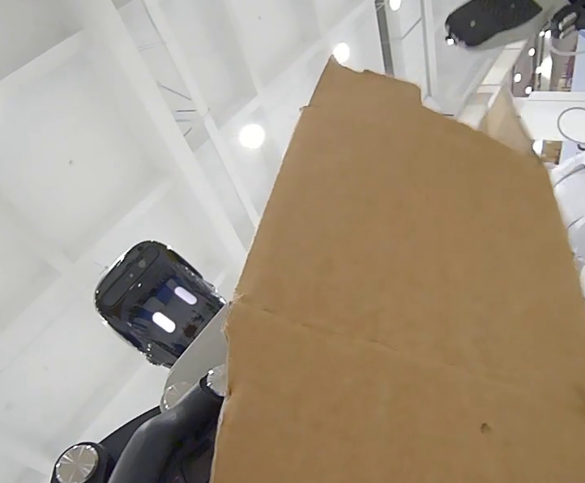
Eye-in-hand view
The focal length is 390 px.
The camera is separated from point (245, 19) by 412.6 centimeters.
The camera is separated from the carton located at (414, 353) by 7.2 centimeters.
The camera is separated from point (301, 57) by 470.6 centimeters.
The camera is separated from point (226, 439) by 5.8 centimeters.
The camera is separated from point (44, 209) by 324.2 centimeters.
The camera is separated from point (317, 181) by 10.3 centimeters.
